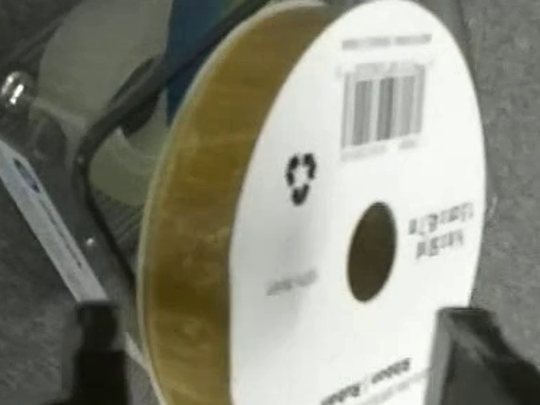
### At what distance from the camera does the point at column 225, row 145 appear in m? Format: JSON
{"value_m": 0.182}

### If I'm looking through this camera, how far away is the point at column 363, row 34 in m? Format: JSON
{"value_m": 0.197}

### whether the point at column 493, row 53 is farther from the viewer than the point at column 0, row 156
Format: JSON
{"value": true}

